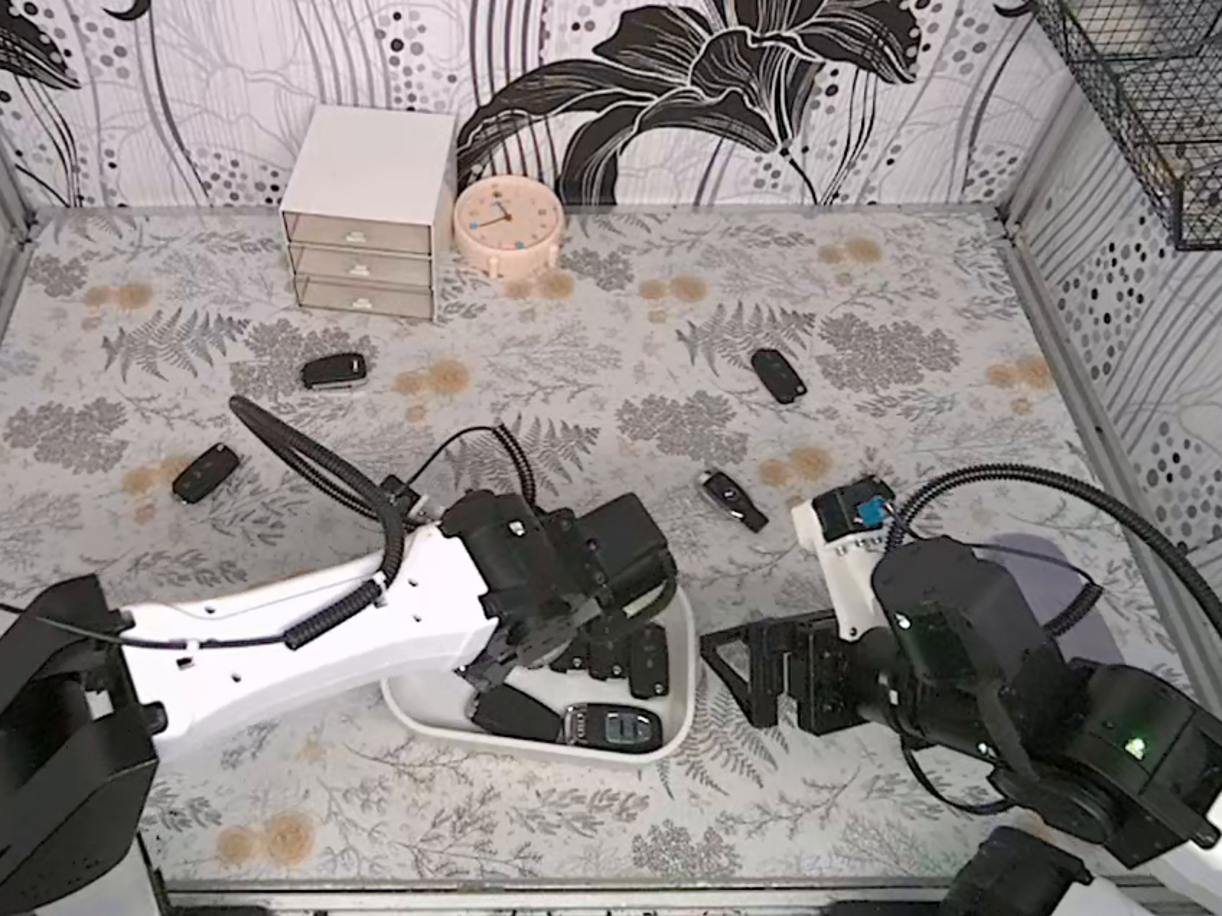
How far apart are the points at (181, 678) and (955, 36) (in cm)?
101.4
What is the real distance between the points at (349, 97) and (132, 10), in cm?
23.9
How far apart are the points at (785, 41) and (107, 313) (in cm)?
78.2
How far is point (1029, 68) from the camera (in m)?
1.129
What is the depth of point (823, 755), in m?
0.845
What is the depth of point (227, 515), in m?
0.990
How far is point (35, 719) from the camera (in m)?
0.475
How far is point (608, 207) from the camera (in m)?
1.264
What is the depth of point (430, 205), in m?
1.041
